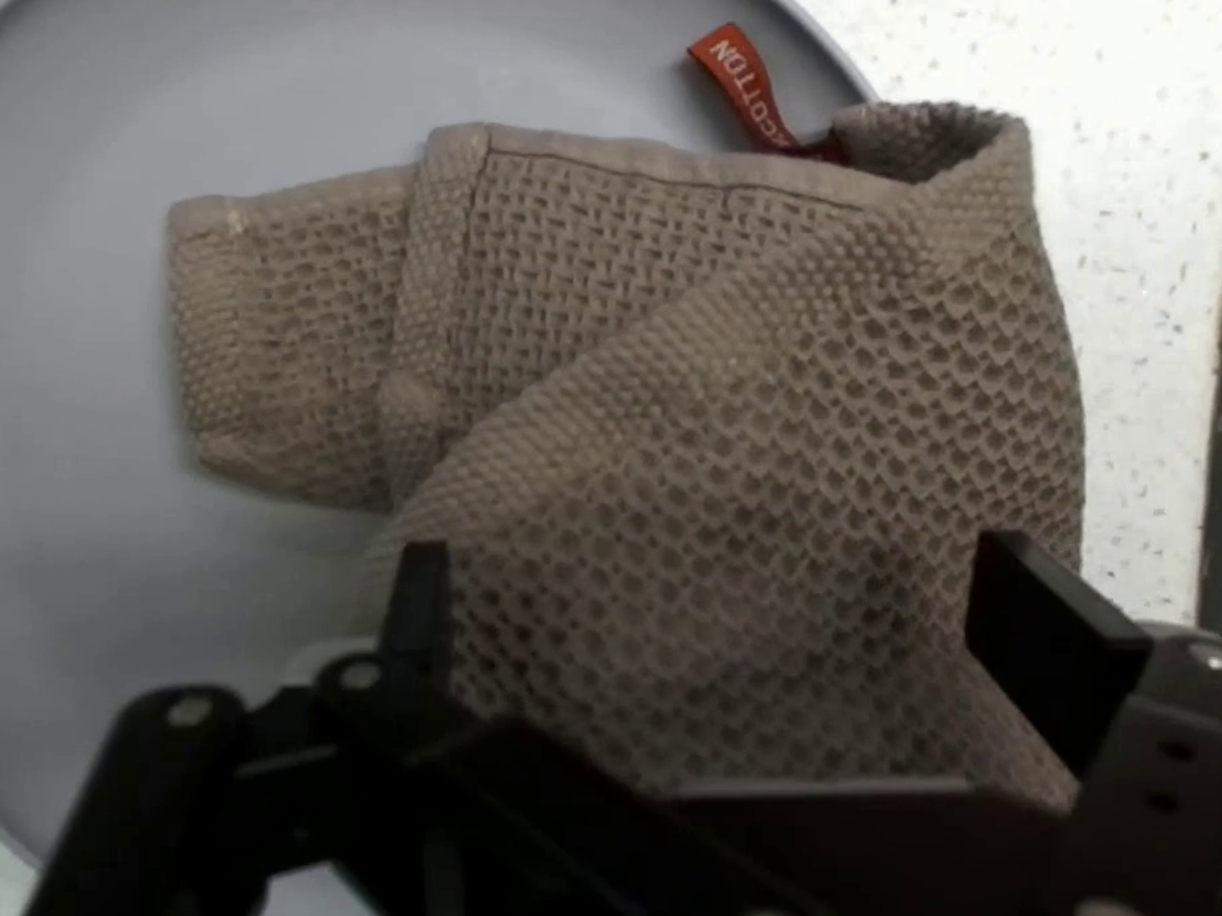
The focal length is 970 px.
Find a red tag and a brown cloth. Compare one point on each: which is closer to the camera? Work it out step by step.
Red tag: pixel (723, 50), depth ~ 21.1 cm
Brown cloth: pixel (723, 418), depth ~ 16.1 cm
Depths: 16.1 < 21.1
Answer: brown cloth
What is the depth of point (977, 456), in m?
0.164
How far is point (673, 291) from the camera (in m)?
0.184
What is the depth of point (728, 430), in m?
0.161
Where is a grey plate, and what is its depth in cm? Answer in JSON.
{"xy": [70, 573], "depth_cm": 23.7}
